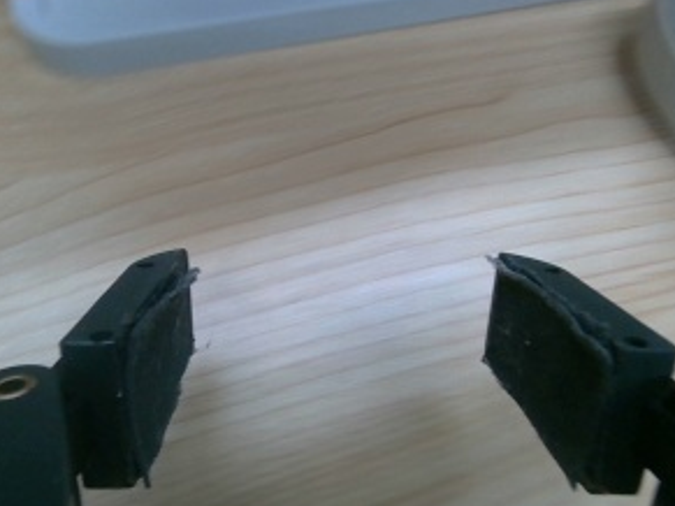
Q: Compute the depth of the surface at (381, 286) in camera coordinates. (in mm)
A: The range from the camera to the surface at (381, 286) is 132 mm.
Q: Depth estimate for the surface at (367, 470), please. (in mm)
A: The camera sees the surface at (367, 470) at a depth of 108 mm.
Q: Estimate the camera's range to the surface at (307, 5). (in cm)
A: From where the picture was taken, the surface at (307, 5) is about 17.2 cm away.
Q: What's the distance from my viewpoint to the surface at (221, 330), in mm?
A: The camera is separated from the surface at (221, 330) by 119 mm.
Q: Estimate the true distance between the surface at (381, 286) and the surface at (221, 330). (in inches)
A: Between the surface at (381, 286) and the surface at (221, 330), the distance is 1.7 in.
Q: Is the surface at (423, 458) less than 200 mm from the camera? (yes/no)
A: yes
